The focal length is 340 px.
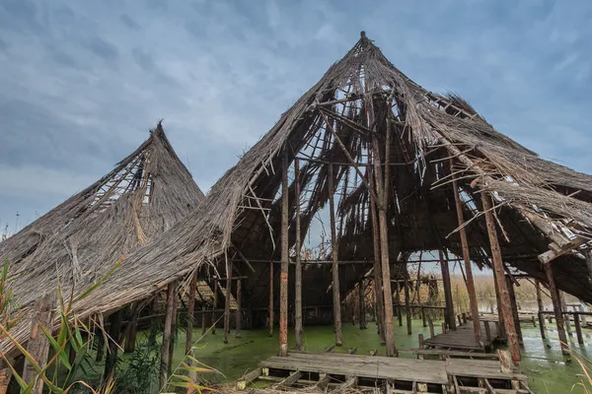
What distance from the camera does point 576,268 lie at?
339 inches

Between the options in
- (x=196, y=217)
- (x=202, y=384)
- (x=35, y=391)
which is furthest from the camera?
(x=196, y=217)

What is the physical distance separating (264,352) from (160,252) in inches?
192

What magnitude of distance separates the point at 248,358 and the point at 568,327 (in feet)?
33.8

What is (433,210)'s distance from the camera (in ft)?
37.7

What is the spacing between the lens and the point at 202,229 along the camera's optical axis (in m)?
5.55

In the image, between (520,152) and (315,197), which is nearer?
(520,152)

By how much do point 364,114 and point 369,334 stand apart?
7320mm

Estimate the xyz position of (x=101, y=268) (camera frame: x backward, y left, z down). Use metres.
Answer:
(-5.29, 3.05, 1.12)

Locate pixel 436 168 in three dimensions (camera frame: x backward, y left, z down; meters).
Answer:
(-9.98, -4.15, -0.83)

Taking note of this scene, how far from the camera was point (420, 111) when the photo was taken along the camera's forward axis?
281 inches

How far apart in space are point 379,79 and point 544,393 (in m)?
6.67

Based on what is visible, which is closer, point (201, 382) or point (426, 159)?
point (201, 382)

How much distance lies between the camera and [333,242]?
367 inches

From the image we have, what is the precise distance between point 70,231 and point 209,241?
3.85 meters

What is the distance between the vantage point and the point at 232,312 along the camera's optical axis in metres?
13.3

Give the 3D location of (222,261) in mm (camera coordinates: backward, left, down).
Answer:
(-11461, 2491, 2190)

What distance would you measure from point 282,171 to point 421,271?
11.1m

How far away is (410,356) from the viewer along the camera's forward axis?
8102 millimetres

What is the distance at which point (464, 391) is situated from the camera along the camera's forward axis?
5.32 meters

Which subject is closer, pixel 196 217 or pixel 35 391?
pixel 35 391

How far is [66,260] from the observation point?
570 cm

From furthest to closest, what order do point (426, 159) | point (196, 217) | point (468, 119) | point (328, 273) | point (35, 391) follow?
point (328, 273) → point (426, 159) → point (468, 119) → point (196, 217) → point (35, 391)
